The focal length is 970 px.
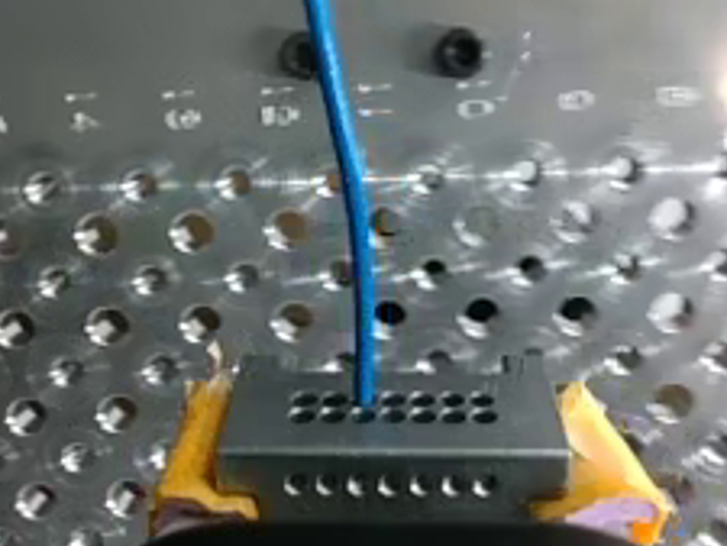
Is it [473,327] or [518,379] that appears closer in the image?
[518,379]

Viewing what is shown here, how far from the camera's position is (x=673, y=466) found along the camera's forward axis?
0.21m

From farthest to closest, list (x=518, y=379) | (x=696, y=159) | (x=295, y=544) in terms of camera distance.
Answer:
(x=696, y=159)
(x=518, y=379)
(x=295, y=544)

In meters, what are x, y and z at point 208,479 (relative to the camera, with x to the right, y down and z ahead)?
(-0.018, 0.025, 0.116)

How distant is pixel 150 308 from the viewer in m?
0.21

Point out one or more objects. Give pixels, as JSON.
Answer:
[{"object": "blue cable", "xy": [353, 172]}]

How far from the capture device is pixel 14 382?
214mm

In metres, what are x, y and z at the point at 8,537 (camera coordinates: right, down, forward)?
(-0.080, 0.060, 0.222)

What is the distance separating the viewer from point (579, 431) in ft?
0.40

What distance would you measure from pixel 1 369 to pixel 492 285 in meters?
0.11

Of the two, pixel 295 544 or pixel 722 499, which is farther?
pixel 722 499

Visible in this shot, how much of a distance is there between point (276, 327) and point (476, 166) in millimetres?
55

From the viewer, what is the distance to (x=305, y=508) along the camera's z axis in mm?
114

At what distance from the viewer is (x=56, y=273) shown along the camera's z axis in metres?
0.21

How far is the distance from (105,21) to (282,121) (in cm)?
4.0

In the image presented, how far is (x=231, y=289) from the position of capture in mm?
207

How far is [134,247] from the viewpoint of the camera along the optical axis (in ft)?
0.68

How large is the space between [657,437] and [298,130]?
0.10 meters
